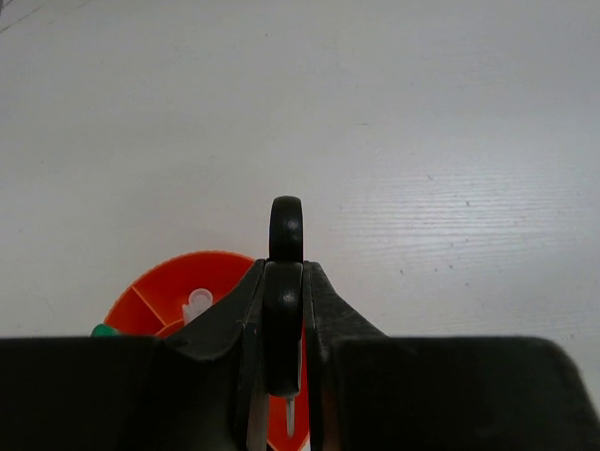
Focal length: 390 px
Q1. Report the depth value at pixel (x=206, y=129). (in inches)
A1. 15.2 in.

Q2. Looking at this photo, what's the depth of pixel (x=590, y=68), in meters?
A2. 0.380 m.

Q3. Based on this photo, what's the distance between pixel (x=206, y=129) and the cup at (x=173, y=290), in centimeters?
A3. 18.0 cm.

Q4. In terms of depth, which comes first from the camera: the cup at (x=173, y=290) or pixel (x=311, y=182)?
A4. The cup at (x=173, y=290).

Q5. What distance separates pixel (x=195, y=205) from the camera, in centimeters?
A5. 36.6 cm.

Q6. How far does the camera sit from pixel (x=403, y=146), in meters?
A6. 0.370 m.

